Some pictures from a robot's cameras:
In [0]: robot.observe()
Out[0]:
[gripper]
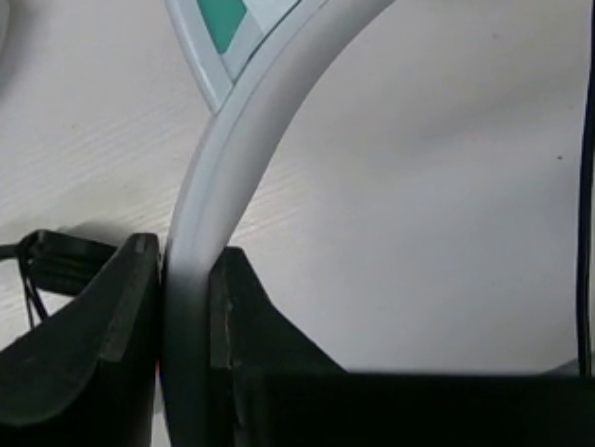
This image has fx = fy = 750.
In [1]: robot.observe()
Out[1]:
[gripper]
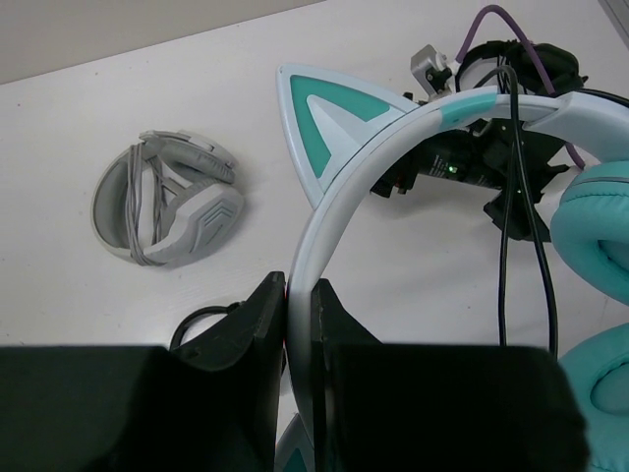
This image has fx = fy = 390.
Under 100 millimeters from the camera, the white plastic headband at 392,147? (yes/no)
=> No
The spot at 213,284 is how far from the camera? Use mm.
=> 560 millimeters
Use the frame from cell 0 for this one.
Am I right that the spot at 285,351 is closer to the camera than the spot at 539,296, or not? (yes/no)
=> Yes
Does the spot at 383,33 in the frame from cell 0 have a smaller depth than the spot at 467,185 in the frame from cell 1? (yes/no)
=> Yes
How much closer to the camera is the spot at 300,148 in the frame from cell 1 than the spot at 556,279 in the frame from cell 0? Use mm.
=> 330 millimeters
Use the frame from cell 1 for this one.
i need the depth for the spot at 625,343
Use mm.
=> 159 millimeters
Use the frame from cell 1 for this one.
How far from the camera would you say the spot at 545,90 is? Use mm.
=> 553 millimeters
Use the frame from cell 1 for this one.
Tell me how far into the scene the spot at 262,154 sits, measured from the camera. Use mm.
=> 612 millimeters
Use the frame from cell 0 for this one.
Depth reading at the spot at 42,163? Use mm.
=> 474 millimeters
